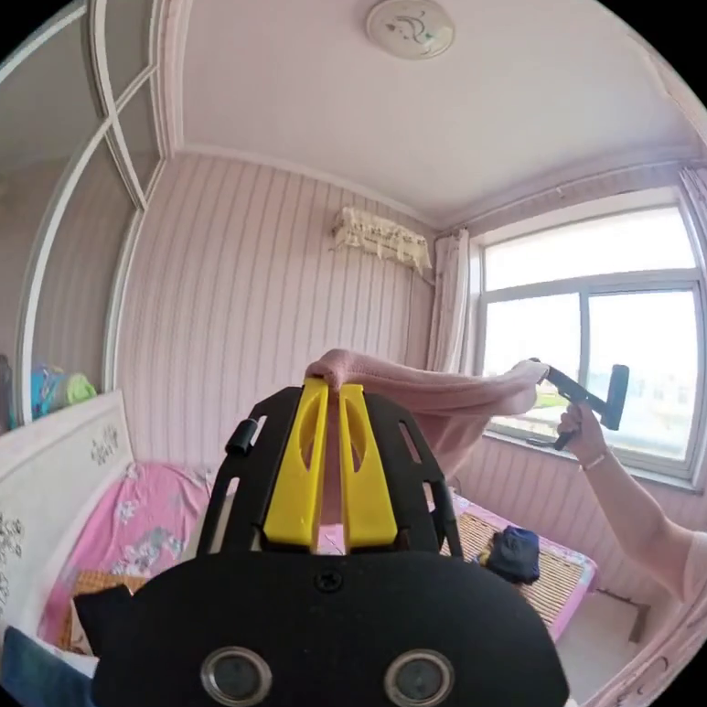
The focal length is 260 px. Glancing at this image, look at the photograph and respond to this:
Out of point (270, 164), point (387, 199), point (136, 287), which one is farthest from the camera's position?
point (387, 199)

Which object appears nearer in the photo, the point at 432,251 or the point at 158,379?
the point at 158,379

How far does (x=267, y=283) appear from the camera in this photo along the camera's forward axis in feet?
7.329

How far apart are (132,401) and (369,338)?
2365 millimetres

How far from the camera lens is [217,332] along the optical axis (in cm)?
203.1

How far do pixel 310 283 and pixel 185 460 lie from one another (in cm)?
203.0

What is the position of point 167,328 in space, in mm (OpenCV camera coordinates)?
(-1557, -243, 1830)

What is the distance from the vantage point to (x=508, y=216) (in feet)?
8.136

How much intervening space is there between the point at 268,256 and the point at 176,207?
103.5cm

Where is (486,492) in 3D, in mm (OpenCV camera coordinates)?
(1373, 1367, 2180)

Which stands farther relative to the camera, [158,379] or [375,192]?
[375,192]

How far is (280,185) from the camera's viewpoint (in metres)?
2.274

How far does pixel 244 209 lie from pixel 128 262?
116.0 centimetres

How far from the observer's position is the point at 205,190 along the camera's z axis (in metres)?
1.938

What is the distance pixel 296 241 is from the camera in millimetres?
2358

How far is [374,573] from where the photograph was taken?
1.71 inches

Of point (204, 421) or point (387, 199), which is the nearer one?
point (204, 421)

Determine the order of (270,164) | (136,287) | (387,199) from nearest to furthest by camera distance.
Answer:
(136,287), (270,164), (387,199)

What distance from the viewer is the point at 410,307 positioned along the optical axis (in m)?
2.972

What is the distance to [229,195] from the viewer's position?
2.049 m

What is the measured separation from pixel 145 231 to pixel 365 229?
2.093m

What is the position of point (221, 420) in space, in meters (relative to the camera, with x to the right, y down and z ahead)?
(-1.160, 0.572, 2.032)

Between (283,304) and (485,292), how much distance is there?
2418 millimetres
